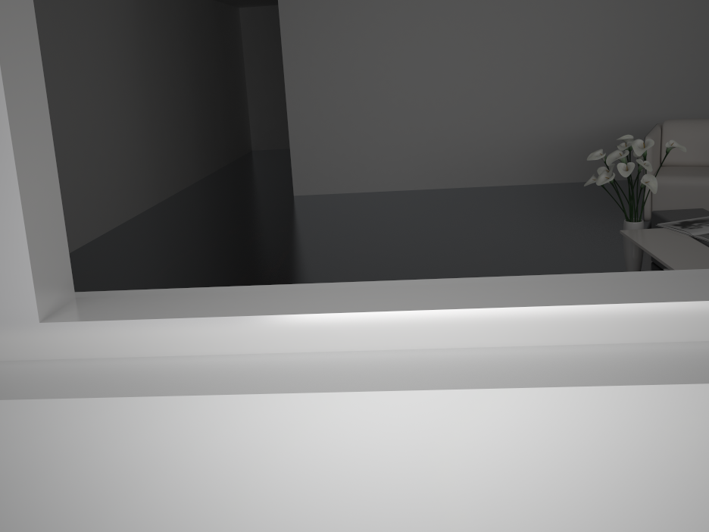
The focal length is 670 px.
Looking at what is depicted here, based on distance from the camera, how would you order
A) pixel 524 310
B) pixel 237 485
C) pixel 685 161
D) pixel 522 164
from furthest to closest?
pixel 522 164
pixel 685 161
pixel 237 485
pixel 524 310

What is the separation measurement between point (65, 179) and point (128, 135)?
4.01 feet

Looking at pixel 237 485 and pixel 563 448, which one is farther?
pixel 237 485

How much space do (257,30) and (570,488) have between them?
32.3 ft

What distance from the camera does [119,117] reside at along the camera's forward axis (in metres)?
5.97

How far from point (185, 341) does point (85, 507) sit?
71 centimetres

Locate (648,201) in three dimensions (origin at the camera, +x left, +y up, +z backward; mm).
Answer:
(-2068, 454, -4649)

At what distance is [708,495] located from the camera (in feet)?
4.54

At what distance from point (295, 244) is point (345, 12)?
2.61m

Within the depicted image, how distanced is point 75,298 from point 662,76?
6306mm

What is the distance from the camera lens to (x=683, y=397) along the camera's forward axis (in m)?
1.33

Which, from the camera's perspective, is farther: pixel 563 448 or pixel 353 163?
pixel 353 163

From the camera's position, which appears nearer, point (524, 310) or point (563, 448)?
point (524, 310)

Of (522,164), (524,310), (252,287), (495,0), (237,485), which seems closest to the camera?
(524,310)

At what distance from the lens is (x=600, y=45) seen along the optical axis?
609cm

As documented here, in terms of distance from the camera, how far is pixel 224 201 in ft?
22.2

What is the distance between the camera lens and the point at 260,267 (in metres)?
4.47

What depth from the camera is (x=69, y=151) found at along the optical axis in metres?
5.12

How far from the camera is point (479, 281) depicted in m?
1.27

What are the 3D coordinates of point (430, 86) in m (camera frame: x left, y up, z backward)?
(-0.74, 1.74, -6.34)

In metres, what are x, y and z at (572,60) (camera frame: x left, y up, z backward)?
(-2.08, 1.95, -6.15)

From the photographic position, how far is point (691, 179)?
176 inches

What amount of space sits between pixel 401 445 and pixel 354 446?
97mm
